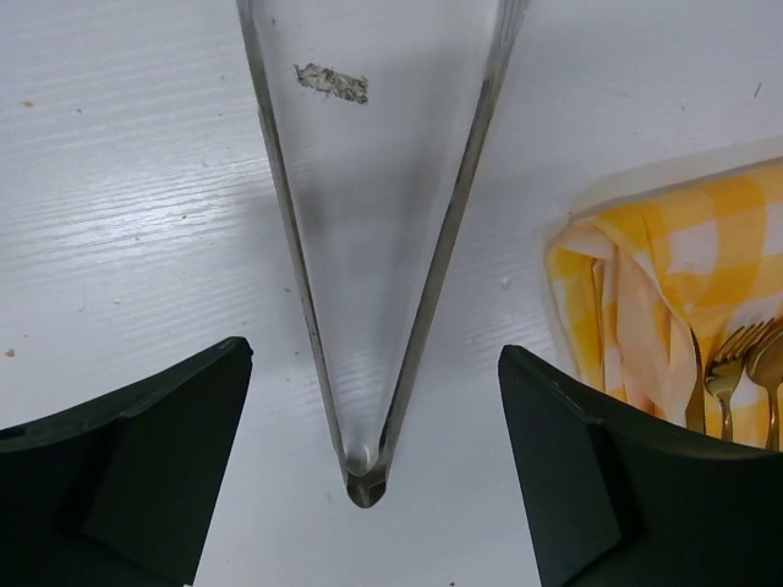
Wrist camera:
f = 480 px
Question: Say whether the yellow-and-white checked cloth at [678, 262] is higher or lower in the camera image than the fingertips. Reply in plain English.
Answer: In the camera image, the yellow-and-white checked cloth at [678, 262] appears higher than the fingertips.

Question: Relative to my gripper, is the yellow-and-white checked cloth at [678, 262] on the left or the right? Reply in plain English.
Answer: To center on the yellow-and-white checked cloth at [678, 262], the arm must translate right.

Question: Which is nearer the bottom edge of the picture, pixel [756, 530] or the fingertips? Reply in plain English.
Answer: Pixel [756, 530] is closer to the bottom edge than the fingertips.

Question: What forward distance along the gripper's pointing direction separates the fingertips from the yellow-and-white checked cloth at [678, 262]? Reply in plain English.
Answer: The axial distance from the jaws to the yellow-and-white checked cloth at [678, 262] is 2.6 in.

